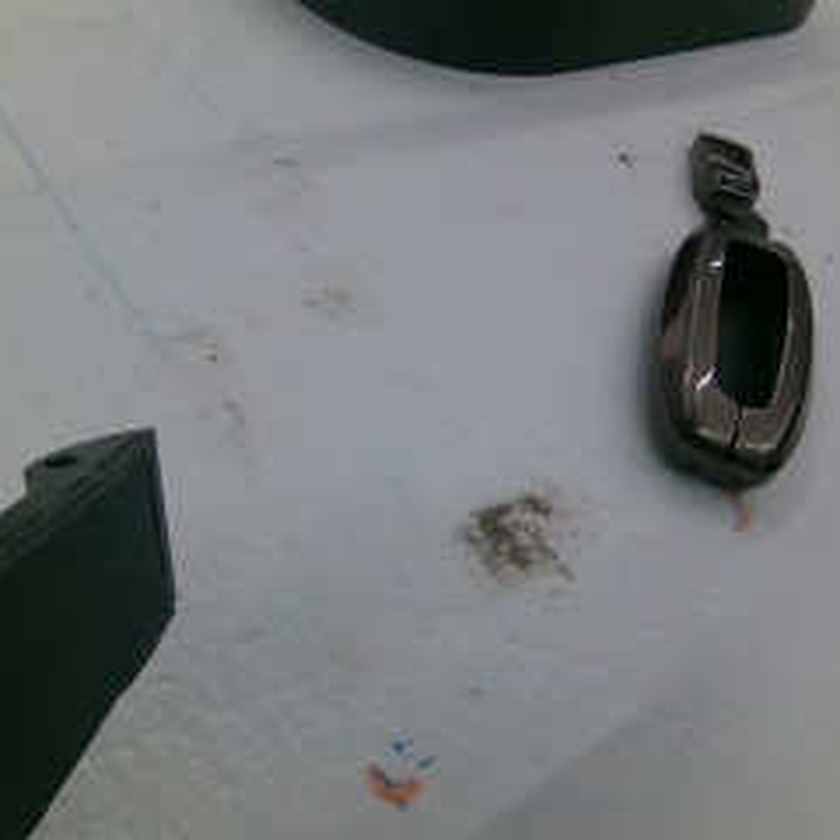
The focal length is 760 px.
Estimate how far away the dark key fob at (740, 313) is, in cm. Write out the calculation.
True size ~ 4.0 cm
Endpoints: (661, 306), (811, 320)
Apparent size = sqrt((811 - 661)**2 + (320 - 306)**2) = 151 px
Distance = focal length * true size / apparent size = 760 * 4.0 / 151 = 20.1 cm
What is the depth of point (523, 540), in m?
0.16
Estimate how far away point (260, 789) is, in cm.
12.0
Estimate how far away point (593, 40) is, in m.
0.28
